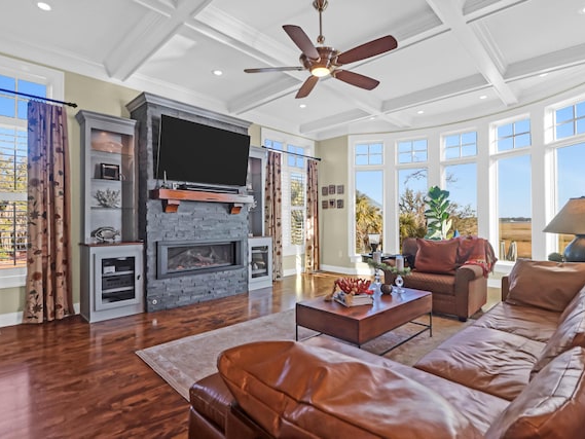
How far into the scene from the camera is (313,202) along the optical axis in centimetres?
731

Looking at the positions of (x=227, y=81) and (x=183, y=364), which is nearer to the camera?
(x=183, y=364)

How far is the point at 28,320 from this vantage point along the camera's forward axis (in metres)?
3.77

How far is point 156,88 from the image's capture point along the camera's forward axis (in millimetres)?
4859

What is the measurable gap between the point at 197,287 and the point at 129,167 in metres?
1.90

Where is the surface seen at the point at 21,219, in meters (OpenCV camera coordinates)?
(-3.09, 0.00, 3.84)

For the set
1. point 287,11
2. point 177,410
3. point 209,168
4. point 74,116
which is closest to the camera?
point 177,410

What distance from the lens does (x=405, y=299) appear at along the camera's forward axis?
10.3 feet

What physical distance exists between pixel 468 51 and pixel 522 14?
532 millimetres

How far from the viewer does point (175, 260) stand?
4741 millimetres

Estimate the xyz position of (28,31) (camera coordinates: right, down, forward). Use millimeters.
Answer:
(-2803, -1997, 3583)

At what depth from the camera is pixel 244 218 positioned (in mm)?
5482

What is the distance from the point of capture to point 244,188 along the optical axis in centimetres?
552

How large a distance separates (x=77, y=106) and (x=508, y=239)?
672cm

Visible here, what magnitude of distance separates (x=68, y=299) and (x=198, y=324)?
5.51 feet

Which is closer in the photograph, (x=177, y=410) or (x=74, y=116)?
(x=177, y=410)

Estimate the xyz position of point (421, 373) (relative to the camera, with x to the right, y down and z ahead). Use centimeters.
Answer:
(59, 71, 156)

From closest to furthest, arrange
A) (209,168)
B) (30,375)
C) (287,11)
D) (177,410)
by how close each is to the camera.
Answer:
(177,410) → (30,375) → (287,11) → (209,168)

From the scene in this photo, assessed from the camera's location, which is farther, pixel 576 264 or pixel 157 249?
pixel 157 249

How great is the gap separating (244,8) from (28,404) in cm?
357

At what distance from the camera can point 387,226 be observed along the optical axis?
698 centimetres

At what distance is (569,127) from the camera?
4852 millimetres

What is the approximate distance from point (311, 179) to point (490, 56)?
401 centimetres
